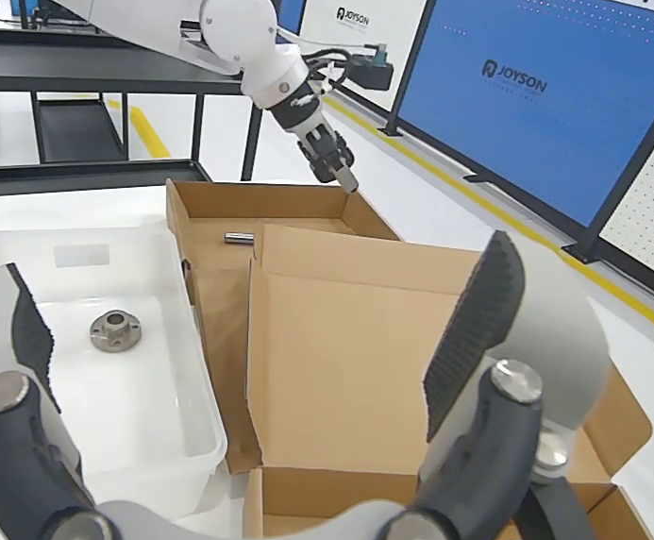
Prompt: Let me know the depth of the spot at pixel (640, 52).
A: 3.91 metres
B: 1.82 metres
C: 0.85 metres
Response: B

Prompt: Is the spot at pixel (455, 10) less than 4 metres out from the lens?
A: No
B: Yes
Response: B

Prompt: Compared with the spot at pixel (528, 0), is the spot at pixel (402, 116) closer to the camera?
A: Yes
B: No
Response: B

